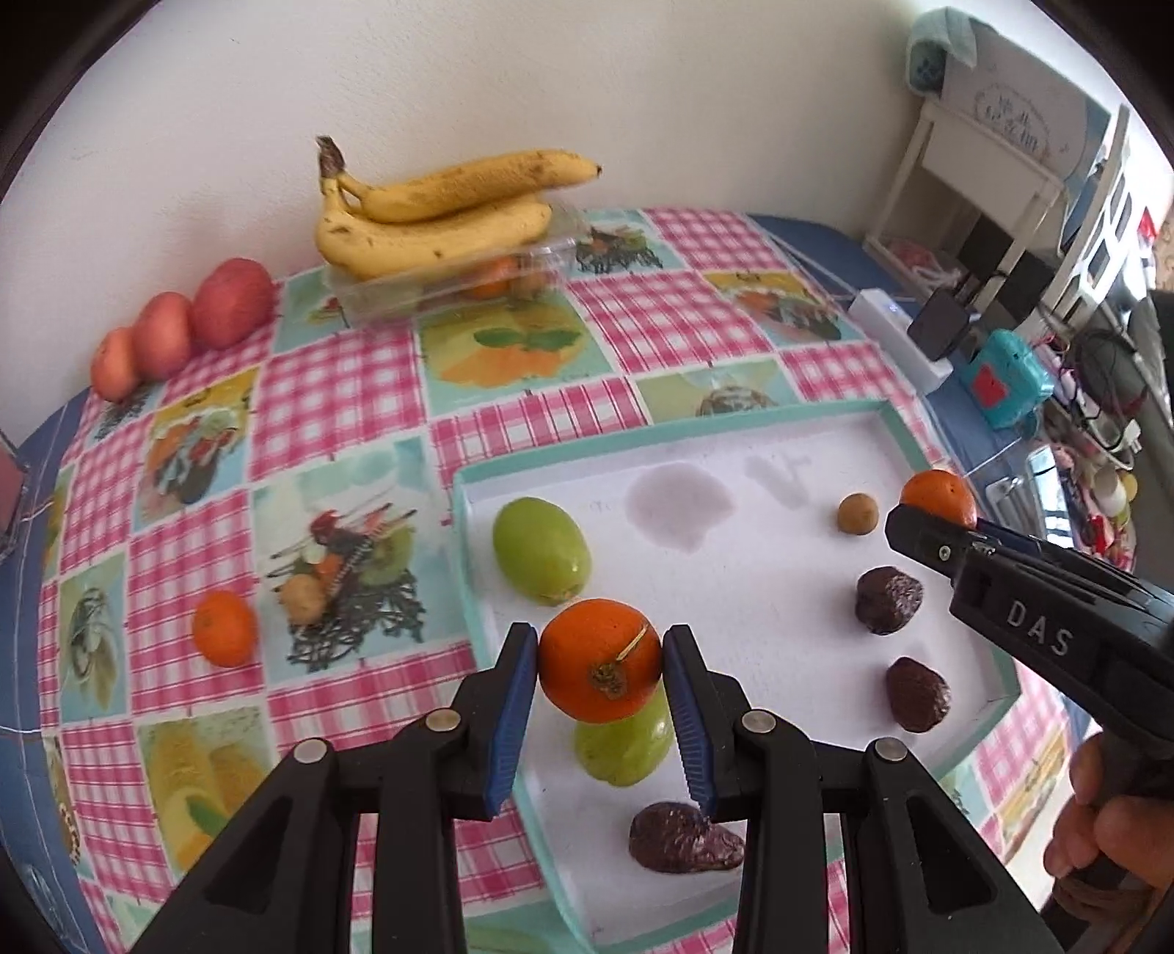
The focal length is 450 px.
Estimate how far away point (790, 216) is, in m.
0.452
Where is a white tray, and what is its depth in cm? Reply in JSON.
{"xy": [764, 591], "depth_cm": 21.8}
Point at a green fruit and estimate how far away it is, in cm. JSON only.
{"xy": [540, 548], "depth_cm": 18.1}
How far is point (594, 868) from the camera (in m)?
0.152
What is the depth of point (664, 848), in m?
0.135
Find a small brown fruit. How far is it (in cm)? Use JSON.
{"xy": [858, 514], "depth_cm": 22.4}
